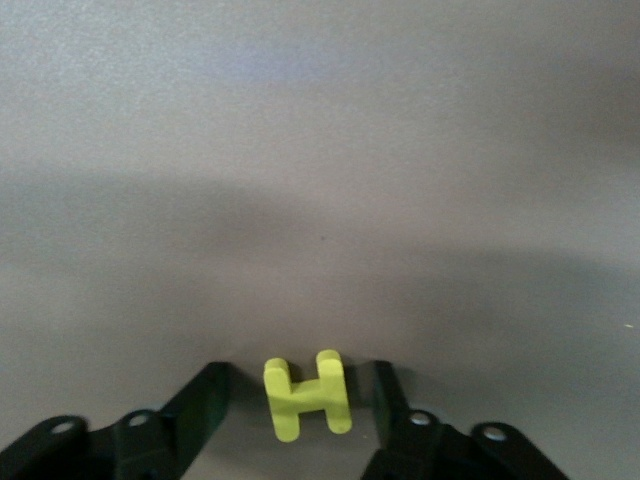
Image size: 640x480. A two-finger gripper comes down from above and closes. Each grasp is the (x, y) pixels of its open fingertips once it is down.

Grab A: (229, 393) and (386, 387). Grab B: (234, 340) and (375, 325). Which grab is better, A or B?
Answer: A

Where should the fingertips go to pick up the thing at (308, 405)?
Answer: [[242, 402], [374, 381]]

